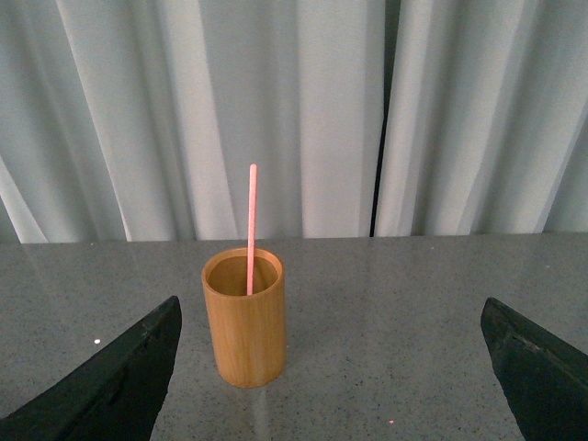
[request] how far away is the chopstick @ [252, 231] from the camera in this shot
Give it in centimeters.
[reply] roughly 39.4 cm
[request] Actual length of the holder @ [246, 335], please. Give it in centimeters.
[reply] roughly 14.8 cm
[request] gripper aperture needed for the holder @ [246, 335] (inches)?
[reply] roughly 2.9 in
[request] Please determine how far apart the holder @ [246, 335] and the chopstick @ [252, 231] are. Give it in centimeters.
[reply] roughly 10.9 cm
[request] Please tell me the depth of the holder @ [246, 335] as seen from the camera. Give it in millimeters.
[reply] roughly 352 mm
